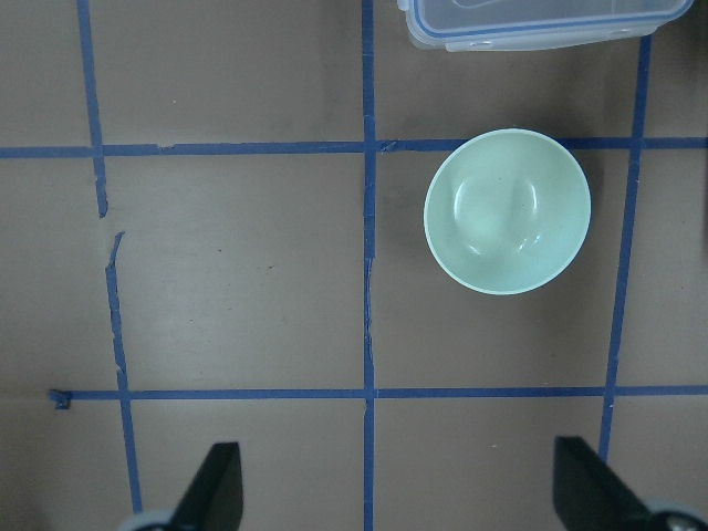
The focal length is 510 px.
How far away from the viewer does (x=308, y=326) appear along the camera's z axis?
0.502 metres

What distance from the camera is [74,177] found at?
47.2 cm

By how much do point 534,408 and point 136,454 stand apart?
0.412 meters

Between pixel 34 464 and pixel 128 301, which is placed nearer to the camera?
pixel 128 301

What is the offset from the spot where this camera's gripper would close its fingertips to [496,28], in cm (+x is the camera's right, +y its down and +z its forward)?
(9.0, -23.0, 21.3)

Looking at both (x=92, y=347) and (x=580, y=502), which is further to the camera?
(x=92, y=347)

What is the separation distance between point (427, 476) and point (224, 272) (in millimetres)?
295

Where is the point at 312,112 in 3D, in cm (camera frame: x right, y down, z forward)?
(-3.9, -13.7, 45.9)

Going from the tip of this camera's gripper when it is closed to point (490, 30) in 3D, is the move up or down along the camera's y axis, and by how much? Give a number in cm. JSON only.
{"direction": "up", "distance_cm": 22.8}

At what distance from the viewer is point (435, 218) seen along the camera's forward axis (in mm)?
444

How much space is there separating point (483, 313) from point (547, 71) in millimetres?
226

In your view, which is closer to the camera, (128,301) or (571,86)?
(571,86)

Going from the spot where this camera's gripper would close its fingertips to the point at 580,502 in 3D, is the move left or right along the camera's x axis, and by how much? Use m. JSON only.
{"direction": "right", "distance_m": 0.044}

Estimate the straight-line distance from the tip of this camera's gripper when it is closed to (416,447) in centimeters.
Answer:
39.3

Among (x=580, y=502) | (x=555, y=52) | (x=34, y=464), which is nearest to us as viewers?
(x=580, y=502)

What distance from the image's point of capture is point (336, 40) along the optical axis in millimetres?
446

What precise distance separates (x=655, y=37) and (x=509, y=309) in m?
0.270

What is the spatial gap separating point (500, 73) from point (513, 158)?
0.248 ft

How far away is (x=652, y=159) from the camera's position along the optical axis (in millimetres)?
464

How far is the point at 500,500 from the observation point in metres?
0.540

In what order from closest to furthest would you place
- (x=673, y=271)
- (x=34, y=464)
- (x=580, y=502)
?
(x=580, y=502) → (x=673, y=271) → (x=34, y=464)

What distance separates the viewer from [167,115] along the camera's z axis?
460 mm

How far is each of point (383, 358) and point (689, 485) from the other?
351mm

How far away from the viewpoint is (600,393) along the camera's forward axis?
1.685 ft

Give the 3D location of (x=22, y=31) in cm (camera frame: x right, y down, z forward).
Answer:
(-29.1, -20.5, 44.5)

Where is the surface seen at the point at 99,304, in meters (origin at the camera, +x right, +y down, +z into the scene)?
(-0.250, 0.038, 0.499)

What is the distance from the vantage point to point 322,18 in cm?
44.2
